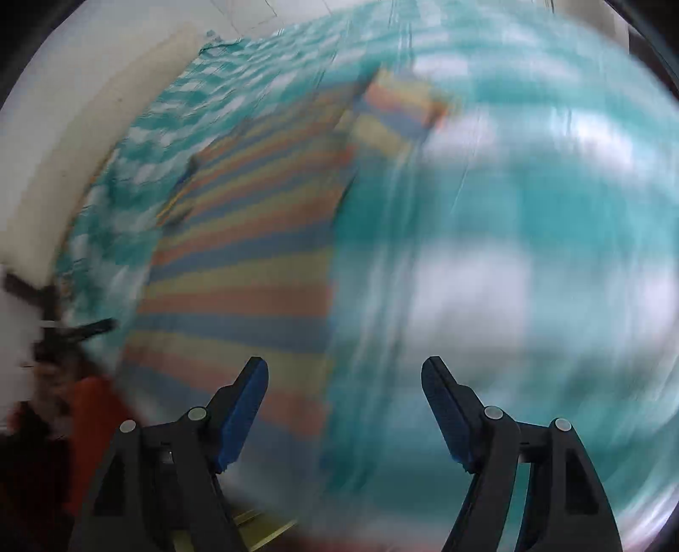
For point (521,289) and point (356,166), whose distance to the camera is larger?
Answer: point (356,166)
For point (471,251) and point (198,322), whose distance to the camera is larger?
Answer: point (198,322)
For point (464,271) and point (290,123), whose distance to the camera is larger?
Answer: point (290,123)
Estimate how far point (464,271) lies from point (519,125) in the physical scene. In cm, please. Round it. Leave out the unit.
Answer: 17
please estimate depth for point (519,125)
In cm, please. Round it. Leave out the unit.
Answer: 17
